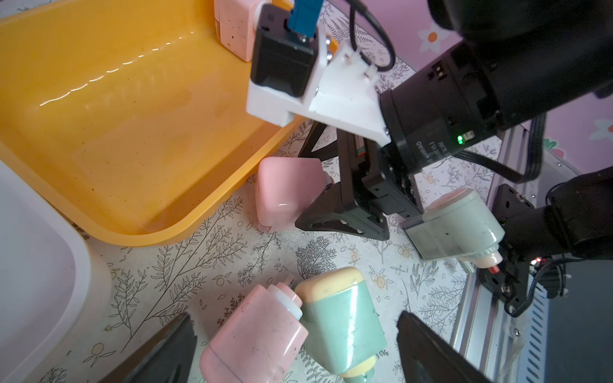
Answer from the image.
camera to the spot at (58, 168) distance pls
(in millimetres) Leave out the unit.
217
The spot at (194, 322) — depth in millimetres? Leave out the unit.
203
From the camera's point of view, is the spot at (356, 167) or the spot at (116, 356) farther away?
spot at (116, 356)
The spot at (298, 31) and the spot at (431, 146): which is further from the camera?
spot at (431, 146)
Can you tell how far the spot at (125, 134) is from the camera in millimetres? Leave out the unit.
248
